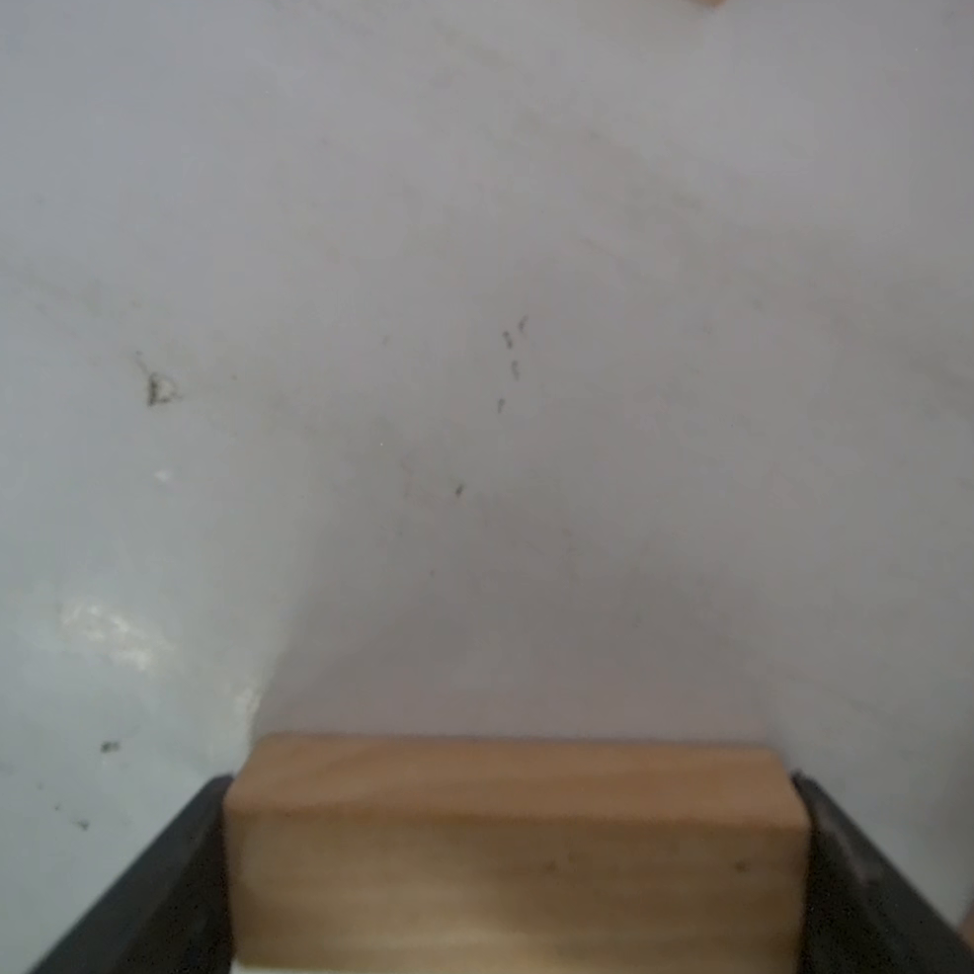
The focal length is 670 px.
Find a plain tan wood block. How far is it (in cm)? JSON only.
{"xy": [545, 861], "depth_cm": 8.3}
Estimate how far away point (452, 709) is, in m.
0.098
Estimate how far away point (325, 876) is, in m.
0.084
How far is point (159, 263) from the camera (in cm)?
8.7
